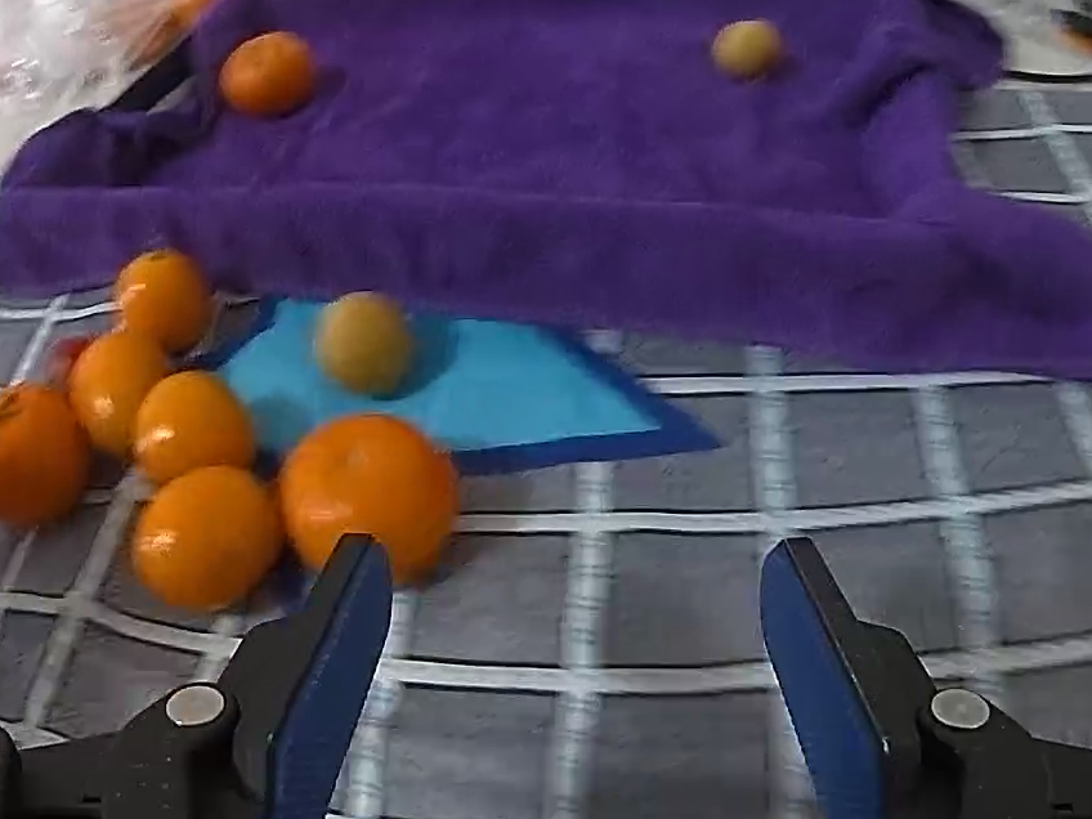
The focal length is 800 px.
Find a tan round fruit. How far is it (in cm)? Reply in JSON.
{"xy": [361, 336], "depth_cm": 20.1}
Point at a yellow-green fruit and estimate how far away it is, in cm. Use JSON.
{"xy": [747, 45], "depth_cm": 28.3}
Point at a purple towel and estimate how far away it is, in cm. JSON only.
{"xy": [518, 138], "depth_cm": 28.1}
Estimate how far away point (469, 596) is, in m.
0.168
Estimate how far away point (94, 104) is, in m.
0.338
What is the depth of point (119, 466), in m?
0.200
